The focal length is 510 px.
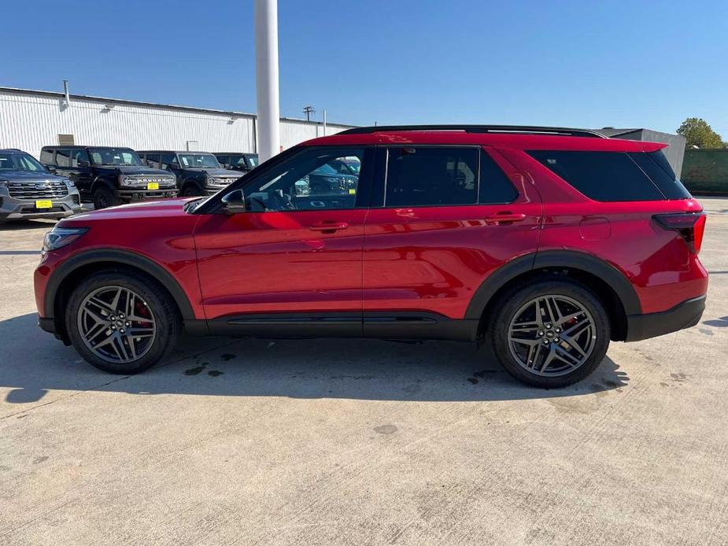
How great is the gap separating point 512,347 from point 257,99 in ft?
19.5

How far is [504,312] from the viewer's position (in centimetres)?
348

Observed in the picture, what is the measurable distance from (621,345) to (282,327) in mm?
2949

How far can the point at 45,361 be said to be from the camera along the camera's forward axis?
400 centimetres

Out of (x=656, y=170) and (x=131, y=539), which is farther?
(x=656, y=170)

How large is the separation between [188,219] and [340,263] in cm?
111

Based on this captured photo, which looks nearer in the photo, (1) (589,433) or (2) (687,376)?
(1) (589,433)

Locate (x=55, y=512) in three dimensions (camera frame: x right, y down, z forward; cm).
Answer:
(-139, 108, 230)

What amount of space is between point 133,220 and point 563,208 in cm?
295

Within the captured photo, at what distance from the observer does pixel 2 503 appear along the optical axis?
2.36m

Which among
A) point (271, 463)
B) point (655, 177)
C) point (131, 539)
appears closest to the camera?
point (131, 539)

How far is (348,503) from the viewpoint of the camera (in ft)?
7.78

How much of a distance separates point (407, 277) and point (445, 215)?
483 millimetres

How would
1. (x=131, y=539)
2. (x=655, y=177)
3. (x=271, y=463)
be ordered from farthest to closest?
1. (x=655, y=177)
2. (x=271, y=463)
3. (x=131, y=539)

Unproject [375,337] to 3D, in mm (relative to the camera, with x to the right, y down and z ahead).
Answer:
(78, 460, 3635)

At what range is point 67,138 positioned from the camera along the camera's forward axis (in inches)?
982

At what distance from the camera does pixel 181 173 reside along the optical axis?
15656 millimetres

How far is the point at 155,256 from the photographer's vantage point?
354cm

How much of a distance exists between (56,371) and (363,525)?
110 inches

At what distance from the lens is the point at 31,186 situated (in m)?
10.5

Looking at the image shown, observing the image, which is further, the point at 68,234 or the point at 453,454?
the point at 68,234

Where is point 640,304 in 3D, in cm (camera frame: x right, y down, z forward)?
(184, 21, 342)

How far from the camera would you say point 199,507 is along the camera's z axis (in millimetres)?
2350
